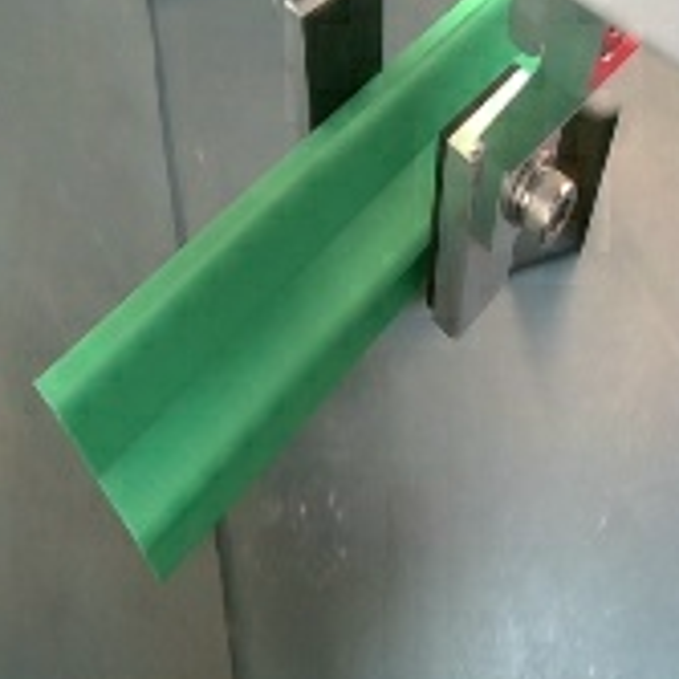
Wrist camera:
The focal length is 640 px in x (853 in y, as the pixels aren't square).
**How much is the distance from the surface at (351,473) to the surface at (644,250)? Measure in cm.**
approximately 20.2 cm

**Tell me: the surface at (660,107) or the surface at (351,473), which is nearer the camera?**
the surface at (351,473)

**Could you estimate how far the surface at (79,262) is from the camera? Measure in cm.**
approximately 30.7 cm

**Checking: how far is the surface at (254,445) from my camera right now? Measure in cm.**
approximately 12.2 cm

**Estimate the distance from the camera to the surface at (359,306). Measure in cm.**
approximately 13.1 cm

